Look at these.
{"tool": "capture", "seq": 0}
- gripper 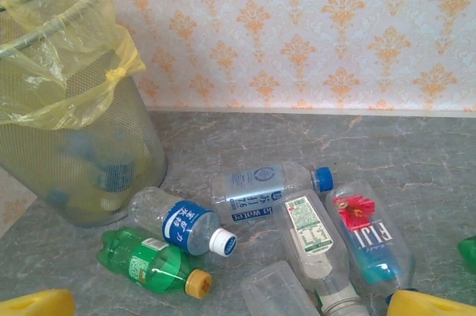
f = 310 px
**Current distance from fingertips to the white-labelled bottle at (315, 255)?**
~9.6 inches.

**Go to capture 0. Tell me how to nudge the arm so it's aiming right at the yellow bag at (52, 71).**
Left 7.1 inches / up 1.6 inches.

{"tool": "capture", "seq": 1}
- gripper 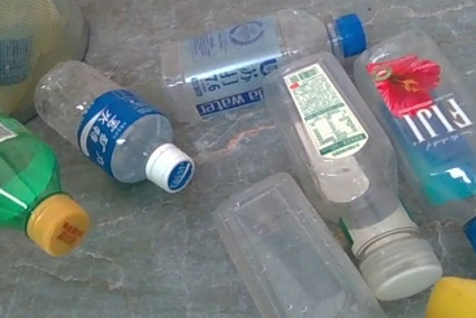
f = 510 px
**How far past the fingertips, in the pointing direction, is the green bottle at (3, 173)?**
~6.5 inches.

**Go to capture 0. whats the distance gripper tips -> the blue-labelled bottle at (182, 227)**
~11.7 inches.

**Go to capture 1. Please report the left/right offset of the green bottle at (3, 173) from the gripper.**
Left 3.6 inches.

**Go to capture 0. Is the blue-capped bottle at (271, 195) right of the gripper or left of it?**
Right.

